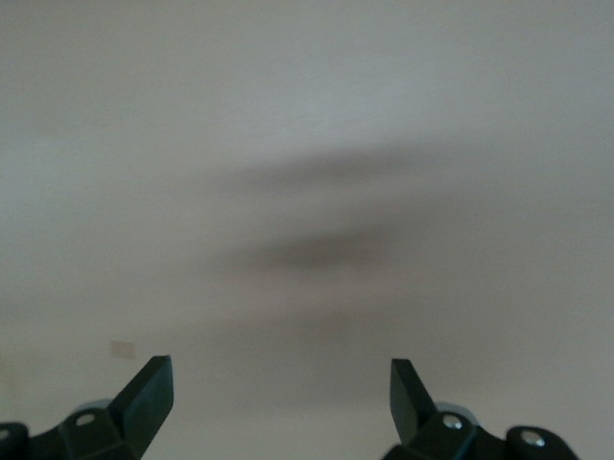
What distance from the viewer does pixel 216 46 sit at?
14.31 inches

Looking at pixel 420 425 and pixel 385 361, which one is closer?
pixel 420 425

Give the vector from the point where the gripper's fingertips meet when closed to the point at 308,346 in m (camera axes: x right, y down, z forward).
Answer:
(0.010, 0.076, 0.275)

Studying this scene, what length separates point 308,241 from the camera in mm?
407

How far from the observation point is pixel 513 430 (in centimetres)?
10.1

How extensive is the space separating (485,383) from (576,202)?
22.9cm

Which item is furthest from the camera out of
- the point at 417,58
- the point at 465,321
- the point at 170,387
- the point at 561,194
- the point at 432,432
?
the point at 465,321

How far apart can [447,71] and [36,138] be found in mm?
432

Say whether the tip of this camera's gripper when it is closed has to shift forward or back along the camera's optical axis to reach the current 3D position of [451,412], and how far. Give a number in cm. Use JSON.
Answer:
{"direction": "back", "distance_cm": 5.5}

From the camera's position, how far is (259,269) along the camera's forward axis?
1.372ft

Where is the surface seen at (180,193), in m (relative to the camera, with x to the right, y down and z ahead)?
(-0.139, -0.042, 0.401)

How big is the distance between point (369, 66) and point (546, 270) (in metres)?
0.288

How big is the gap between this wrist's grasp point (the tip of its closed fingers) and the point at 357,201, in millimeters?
255

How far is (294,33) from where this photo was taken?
35.7 centimetres

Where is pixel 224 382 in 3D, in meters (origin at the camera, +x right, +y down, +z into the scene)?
(-0.106, 0.187, 0.457)

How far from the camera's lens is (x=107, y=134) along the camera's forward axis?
0.390 meters

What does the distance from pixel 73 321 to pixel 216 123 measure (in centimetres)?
29.9

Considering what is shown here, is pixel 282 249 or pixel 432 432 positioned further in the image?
pixel 282 249

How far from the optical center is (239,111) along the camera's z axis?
0.378 m

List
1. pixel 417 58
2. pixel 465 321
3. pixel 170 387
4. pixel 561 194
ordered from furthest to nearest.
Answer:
pixel 465 321
pixel 561 194
pixel 417 58
pixel 170 387

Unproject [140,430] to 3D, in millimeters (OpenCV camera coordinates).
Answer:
(-56, 66, 121)

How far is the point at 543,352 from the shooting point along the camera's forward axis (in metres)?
0.425

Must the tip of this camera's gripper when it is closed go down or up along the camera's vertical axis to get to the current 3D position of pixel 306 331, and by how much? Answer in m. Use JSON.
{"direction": "down", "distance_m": 0.057}

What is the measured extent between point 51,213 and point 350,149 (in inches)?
13.41

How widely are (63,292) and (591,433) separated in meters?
0.658

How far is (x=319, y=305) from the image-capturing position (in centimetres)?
42.5

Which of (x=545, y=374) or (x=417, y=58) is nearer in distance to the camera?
(x=417, y=58)
